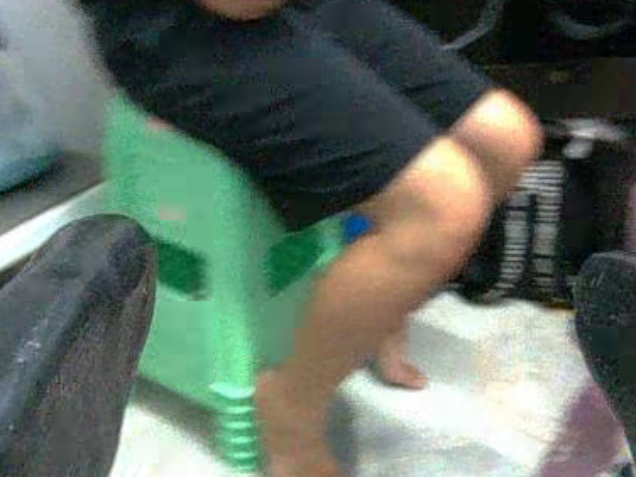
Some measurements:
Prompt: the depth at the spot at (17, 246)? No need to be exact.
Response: About 90 centimetres.

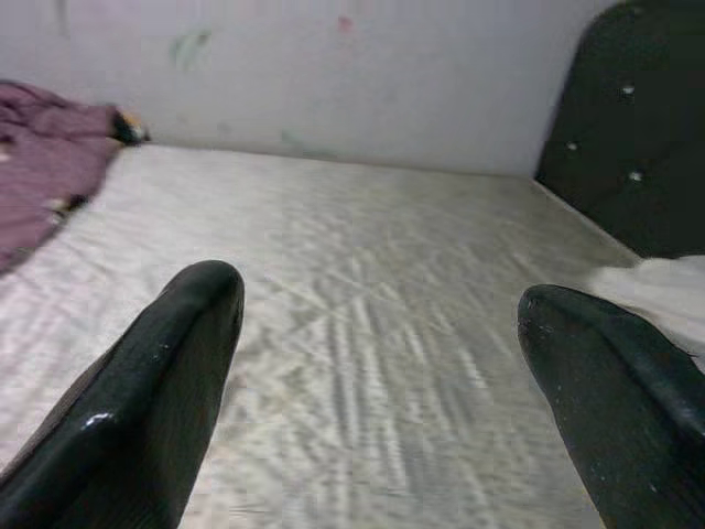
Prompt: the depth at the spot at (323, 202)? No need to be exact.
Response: About 110 centimetres.

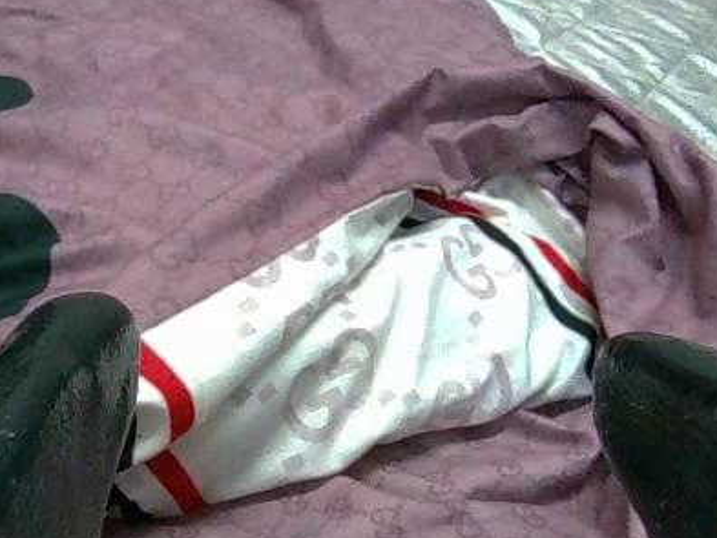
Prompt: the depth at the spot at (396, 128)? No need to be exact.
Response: About 29 centimetres.

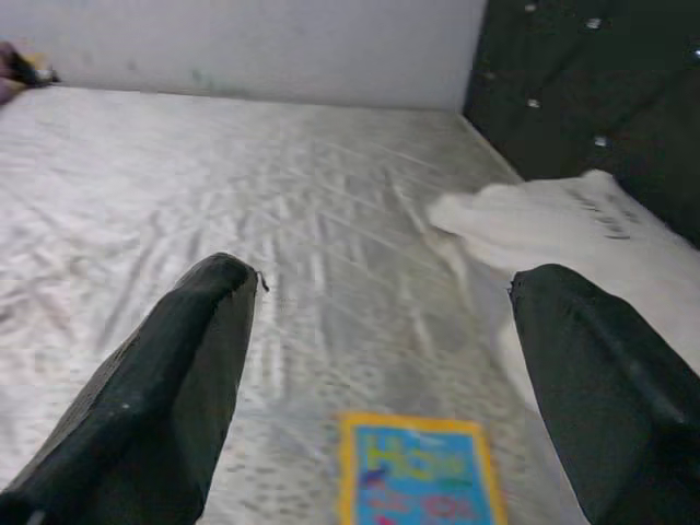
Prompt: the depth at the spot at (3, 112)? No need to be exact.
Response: About 112 centimetres.

